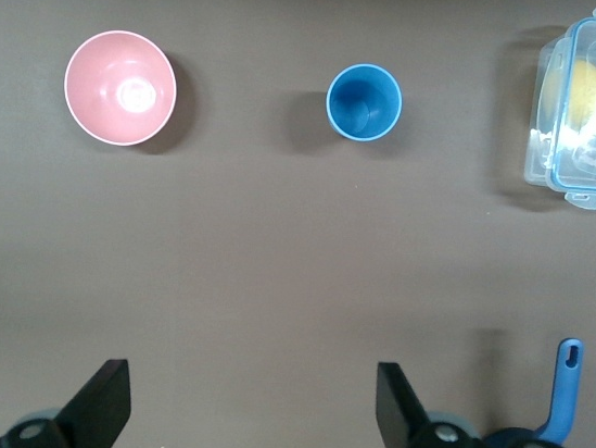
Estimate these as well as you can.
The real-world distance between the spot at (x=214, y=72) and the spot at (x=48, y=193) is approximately 28 centimeters.
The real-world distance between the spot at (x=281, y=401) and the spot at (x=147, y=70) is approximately 49 centimeters.
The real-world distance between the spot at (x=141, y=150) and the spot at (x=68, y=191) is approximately 12 centimeters.
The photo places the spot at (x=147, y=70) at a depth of 53 centimeters.
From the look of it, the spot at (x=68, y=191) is 56 centimeters from the camera.
